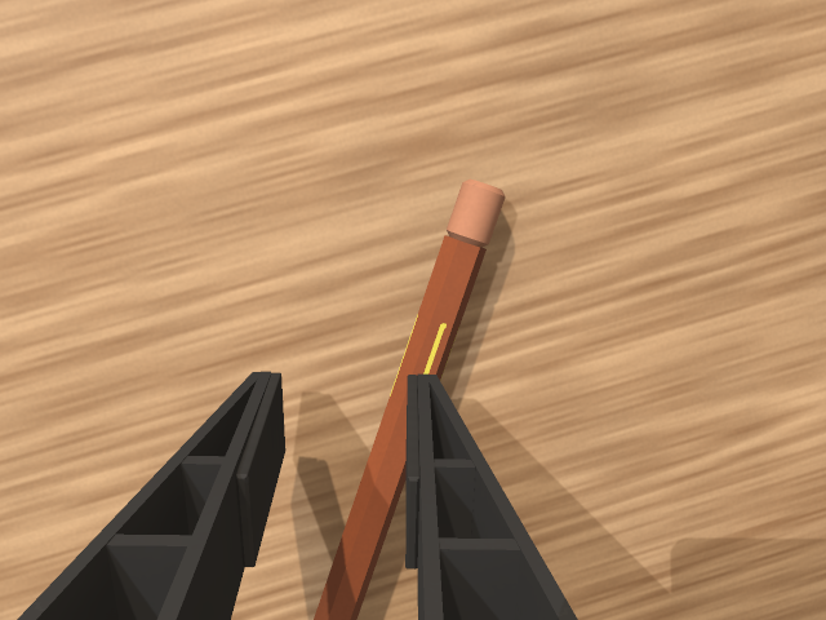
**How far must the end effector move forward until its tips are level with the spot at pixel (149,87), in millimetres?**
About 21mm

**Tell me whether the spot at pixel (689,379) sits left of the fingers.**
No

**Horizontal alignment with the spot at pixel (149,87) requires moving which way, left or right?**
Left

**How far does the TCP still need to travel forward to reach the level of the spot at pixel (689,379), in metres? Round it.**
About 0.02m

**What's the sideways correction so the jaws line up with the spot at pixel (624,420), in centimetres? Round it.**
6cm right

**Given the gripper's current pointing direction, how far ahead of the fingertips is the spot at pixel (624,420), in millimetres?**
About 16mm

